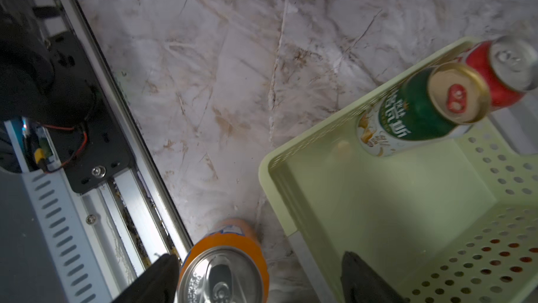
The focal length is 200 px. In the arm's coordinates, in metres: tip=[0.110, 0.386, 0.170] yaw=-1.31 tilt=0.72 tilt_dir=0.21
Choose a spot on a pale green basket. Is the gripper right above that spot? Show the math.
Pale green basket: pixel (417, 208)
Spot straight below the gripper: (257, 244)
Offset right in the picture: about 0.214 m
Offset up in the picture: about 0.024 m
Picture right, in the arm's axes = (cos(yaw), sin(yaw)) = (cos(-1.31), sin(-1.31)) = (0.258, -0.966)
Picture up, in the arm's axes = (-sin(yaw), cos(yaw)) = (0.966, 0.258)
Move = offset right * picture right + offset up * picture up = 0.214 * (0.258, -0.966) + 0.024 * (0.966, 0.258) = (0.078, -0.201) m
Target = tip + move = (0.110, 0.386) + (0.078, -0.201) = (0.188, 0.185) m
Distance to move = sqrt(0.078^2 + (-0.201)^2) = 0.216 m
Lined up (within 0.02 m)? 0.216 >= 0.02, so no
